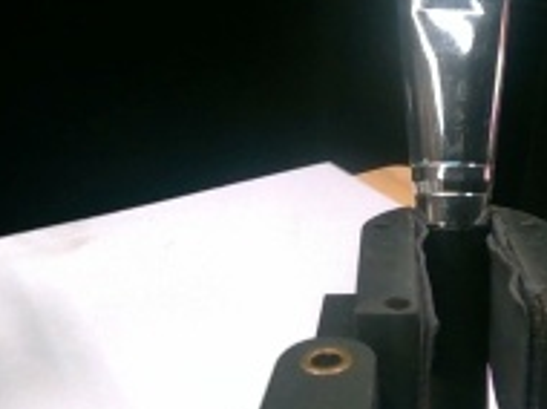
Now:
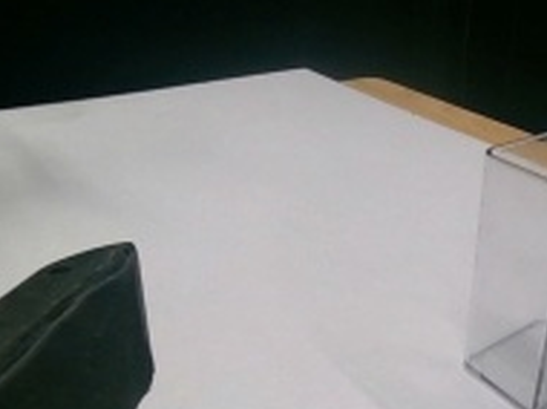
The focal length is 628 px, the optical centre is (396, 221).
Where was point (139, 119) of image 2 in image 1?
[151, 249]
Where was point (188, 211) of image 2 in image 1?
[203, 405]
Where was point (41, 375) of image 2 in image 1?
on the gripper
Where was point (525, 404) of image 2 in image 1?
out of view
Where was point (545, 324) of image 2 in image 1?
out of view
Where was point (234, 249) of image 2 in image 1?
out of view
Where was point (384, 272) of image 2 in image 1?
out of view
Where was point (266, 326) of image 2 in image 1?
out of view
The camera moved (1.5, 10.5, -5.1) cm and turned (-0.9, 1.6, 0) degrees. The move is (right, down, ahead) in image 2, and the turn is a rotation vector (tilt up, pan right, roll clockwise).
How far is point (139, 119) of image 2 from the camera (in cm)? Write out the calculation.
Same point in image 1: (151, 249)
Lens distortion: small
Corrected for the turn = (151, 249) rotated by (0.9, -1.6, 0) degrees = (131, 239)
Disparity in y = 239 - 119 = 120 px
Pixels from centre = 239 - 221 = 18 px
Depth = (focal length * move down - pixels from centre * move ahead) / disparity = (628 * 10.5 - 18 * (-5.1)) / 120 = (6594 - (-91.8)) / 120 = 6685.8 / 120 = 55.7 cm
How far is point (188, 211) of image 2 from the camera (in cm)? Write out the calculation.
Same point in image 1: (203, 405)
Lens distortion: small
Corrected for the turn = (203, 405) rotated by (0.9, -1.6, 0) degrees = (185, 396)
Disparity in y = 396 - 211 = 185 px
Pixels from centre = 396 - 221 = 175 px
Depth = (focal length * move down - pixels from centre * move ahead) / disparity = (628 * 10.5 - 175 * (-5.1)) / 185 = (6594 - (-892.5)) / 185 = 7486.5 / 185 = 40.5 cm
